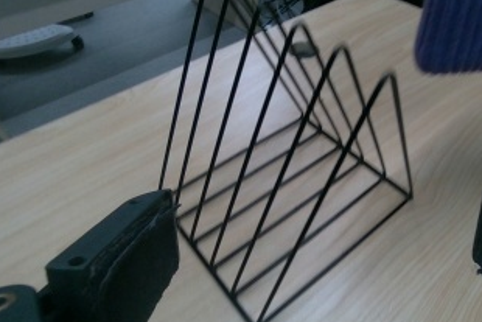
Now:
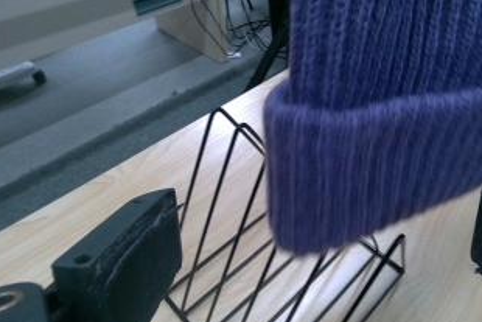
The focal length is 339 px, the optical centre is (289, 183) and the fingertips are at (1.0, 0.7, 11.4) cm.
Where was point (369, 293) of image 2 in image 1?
[371, 215]
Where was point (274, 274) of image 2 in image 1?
[287, 182]
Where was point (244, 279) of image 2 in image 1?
[259, 184]
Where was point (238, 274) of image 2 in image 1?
[253, 179]
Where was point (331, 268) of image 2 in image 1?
[340, 184]
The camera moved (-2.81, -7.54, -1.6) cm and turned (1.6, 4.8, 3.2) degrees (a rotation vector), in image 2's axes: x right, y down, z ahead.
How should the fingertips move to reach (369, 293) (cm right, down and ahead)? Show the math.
Same point in image 1: (371, 215)
Lens distortion: small
Without the rotation = (371, 215) rotated by (-1.6, -4.8, -3.2) degrees = (344, 220)
Shift in y = 220 − 293 = -73 px
Pixels from centre = 220 − 183 = 37 px
Depth = (focal length × move down − pixels from centre × move ahead) ÷ shift = (339 × (-7.54) − 37 × (-1.6)) ÷ (-73) = (-2556.06 − (-59.2)) ÷ (-73) = -2496.86 ÷ (-73) = 34.2 cm
Right of the camera = (x − centre x) × depth ÷ focal length = (369 − 289) × 34.2 ÷ 339 = 8.1 cm
Down from the camera = (y − centre y) × depth ÷ focal length = (293 − 183) × 34.2 ÷ 339 = 11.1 cm
Offset = (right, down, depth) − fingertips = (8.1, 11.1, 34.2) − (1.0, 0.7, 11.4) = (7.1, 10.4, 22.8) cm
Between the fingers? no
